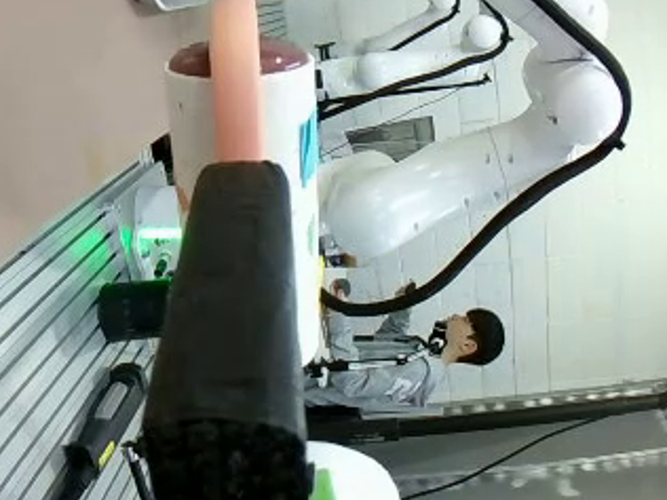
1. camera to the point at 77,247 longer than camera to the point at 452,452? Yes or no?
No.
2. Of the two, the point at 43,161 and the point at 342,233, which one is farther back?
point at 342,233
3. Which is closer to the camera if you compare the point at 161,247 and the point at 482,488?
point at 161,247
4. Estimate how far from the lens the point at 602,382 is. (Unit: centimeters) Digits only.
444.6
